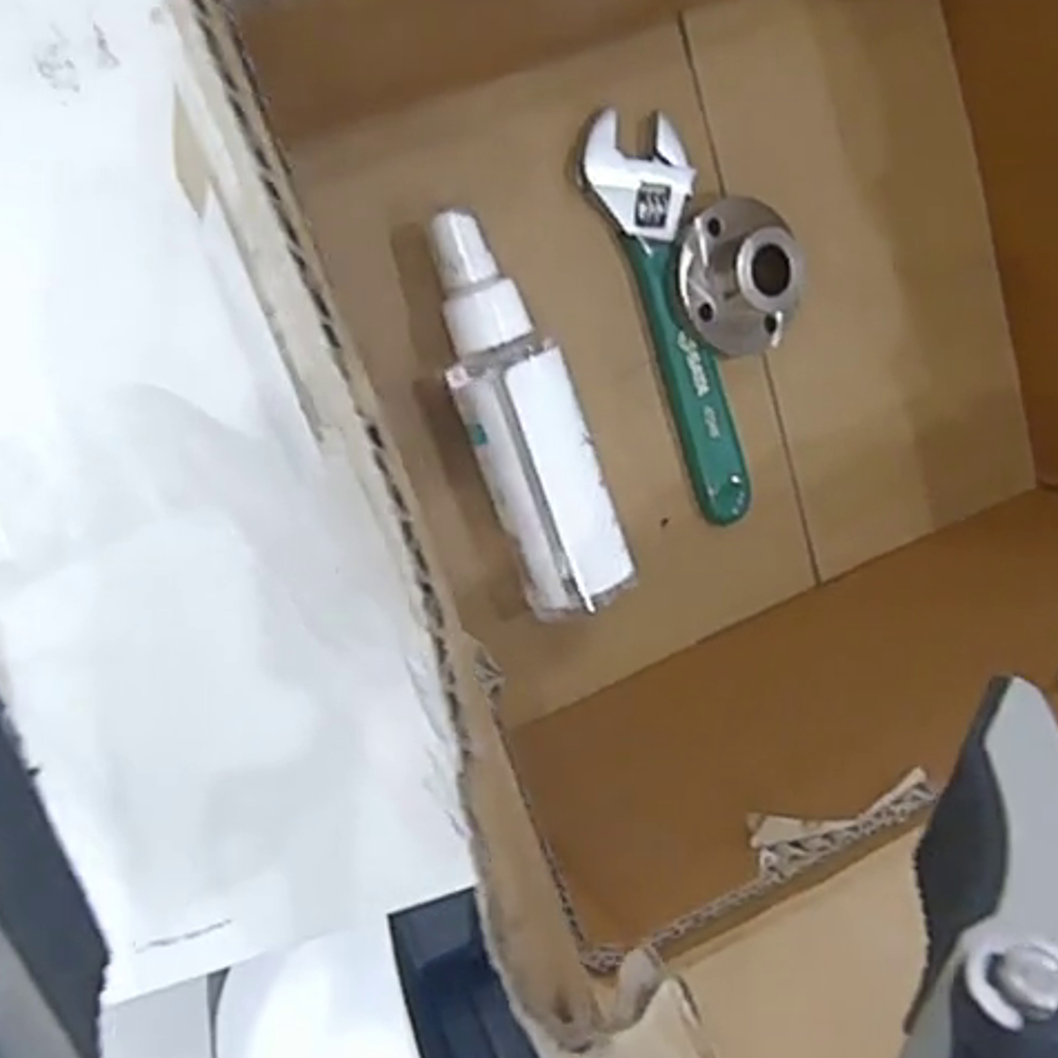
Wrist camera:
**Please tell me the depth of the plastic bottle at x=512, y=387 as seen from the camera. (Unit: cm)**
I'd say 35.5cm.

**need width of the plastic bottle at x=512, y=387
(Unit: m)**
The plastic bottle at x=512, y=387: about 0.039m.

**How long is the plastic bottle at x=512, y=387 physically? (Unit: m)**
Estimated 0.143m.

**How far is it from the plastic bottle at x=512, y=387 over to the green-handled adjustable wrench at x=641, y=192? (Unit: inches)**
Roughly 3.9in in a straight line.

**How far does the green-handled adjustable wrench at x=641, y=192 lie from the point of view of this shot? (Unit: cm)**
The camera is 38.6cm from the green-handled adjustable wrench at x=641, y=192.

